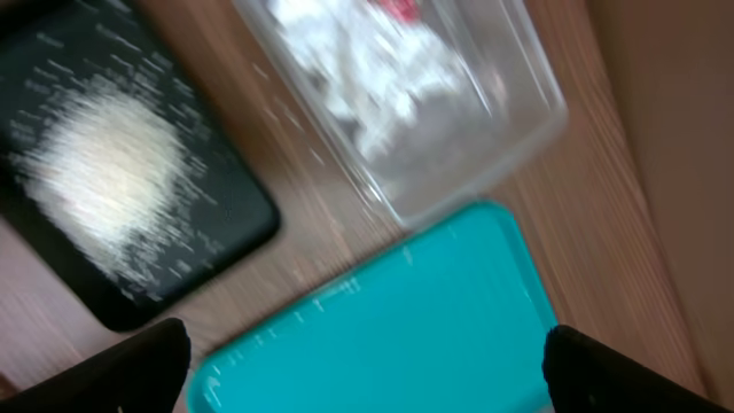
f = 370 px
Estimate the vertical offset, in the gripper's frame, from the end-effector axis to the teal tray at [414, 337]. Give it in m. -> down 0.264
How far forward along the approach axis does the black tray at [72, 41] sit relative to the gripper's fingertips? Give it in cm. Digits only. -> 27.6
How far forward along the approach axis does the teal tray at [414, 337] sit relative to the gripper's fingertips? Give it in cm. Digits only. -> 26.2
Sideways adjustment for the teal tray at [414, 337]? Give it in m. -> right 0.055
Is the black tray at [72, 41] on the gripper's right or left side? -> left
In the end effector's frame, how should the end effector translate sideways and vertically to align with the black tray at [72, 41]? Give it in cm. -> left 25.4, then up 6.1
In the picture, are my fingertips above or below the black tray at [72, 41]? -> below
